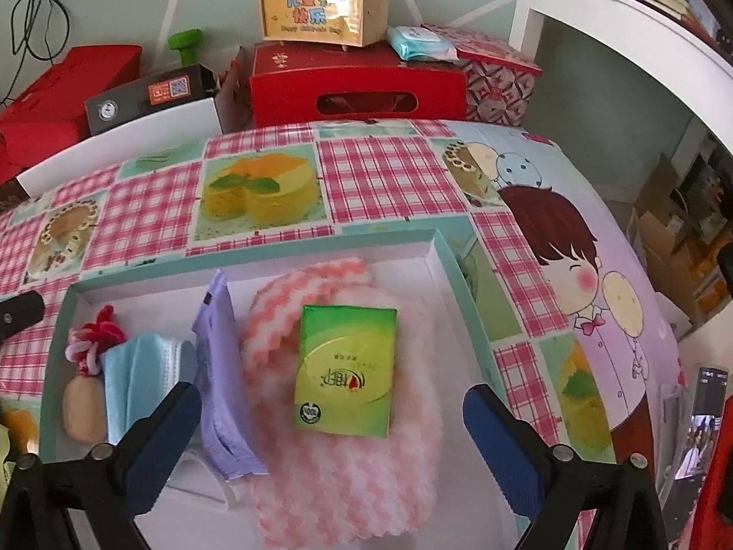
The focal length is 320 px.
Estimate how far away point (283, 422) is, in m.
0.162
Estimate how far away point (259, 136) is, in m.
0.325
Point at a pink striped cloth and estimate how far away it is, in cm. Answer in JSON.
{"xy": [328, 490], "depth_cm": 14.5}
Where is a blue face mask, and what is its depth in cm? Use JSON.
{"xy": [145, 366], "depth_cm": 16.6}
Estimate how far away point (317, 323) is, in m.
0.155
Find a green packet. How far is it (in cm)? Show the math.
Position in the image: (348, 343)
Edges: (340, 433), (350, 306)
Apparent span = sqrt((350 - 340)**2 + (433 - 306)**2) = 127 px
Actual span ~ 6.3 cm
Depth = focal length * actual span / apparent span = 320 * 6.3 / 127 = 15.9 cm
